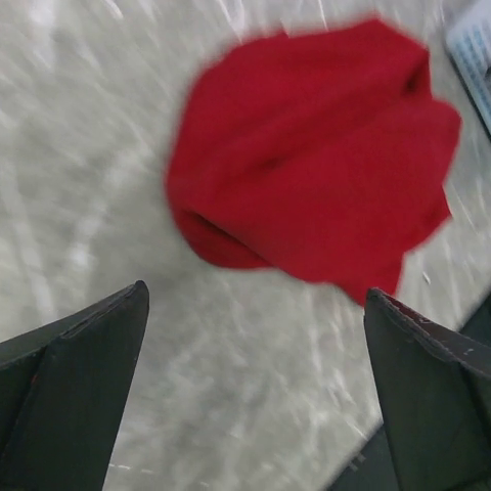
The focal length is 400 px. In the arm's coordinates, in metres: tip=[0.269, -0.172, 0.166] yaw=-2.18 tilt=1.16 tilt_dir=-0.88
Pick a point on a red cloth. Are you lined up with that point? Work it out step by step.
Red cloth: at (316, 143)
Going straight down, the gripper lands at: (150, 311)
Error right in the image ≈ 0.089 m
Error up in the image ≈ 0.117 m
Image right, in the arm's axes = (cos(yaw), sin(yaw)) = (cos(-2.18), sin(-2.18)) = (-0.572, -0.820)
Image up, in the arm's axes = (-sin(yaw), cos(yaw)) = (0.820, -0.572)
Move = error right × image right + error up × image up = 0.089 × (-0.572, -0.820) + 0.117 × (0.820, -0.572) = (0.045, -0.140) m
Goal = tip + move = (0.269, -0.172) + (0.045, -0.140) = (0.314, -0.312) m
Distance to move = √(0.045² + (-0.140)²) = 0.147 m
Lined up (within 0.02 m)? 0.147 ≥ 0.02, so no
